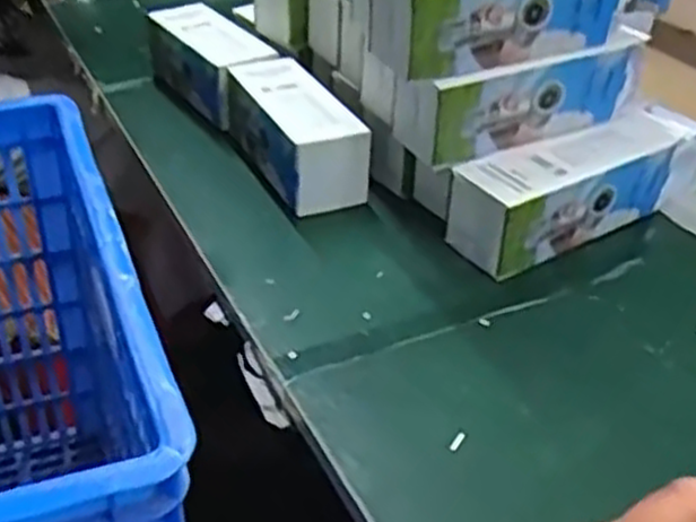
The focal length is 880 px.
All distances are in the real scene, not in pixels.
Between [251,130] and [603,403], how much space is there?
1.357 feet

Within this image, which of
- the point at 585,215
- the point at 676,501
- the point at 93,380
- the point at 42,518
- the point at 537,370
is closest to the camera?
the point at 676,501

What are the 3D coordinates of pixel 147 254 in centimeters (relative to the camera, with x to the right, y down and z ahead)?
(-33.2, -1.0, 143.4)

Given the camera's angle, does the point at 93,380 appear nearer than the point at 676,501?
No

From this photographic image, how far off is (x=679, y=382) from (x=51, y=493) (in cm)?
41.0

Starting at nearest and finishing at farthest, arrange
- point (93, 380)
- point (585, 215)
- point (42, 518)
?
point (42, 518) < point (585, 215) < point (93, 380)

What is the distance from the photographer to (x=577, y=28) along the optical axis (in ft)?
2.251

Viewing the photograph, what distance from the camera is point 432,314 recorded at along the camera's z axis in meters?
0.662

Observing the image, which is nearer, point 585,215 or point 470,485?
point 470,485

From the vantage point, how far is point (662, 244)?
29.31 inches

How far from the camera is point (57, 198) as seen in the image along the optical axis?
787mm

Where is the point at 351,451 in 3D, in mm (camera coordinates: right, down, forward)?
(2, 119, 548)

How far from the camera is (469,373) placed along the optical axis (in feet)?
1.971

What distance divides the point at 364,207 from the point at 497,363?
0.737ft

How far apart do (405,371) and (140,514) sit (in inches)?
9.13

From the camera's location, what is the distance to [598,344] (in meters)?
0.626

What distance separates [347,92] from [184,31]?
0.216 metres

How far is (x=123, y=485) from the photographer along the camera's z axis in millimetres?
413

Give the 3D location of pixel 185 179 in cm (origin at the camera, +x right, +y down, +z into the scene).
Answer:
(-15.3, -7.7, 81.9)

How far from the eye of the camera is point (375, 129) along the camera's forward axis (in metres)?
0.759

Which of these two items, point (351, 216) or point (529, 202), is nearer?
point (529, 202)

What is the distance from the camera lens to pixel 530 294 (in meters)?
0.679

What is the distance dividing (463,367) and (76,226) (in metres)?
0.413
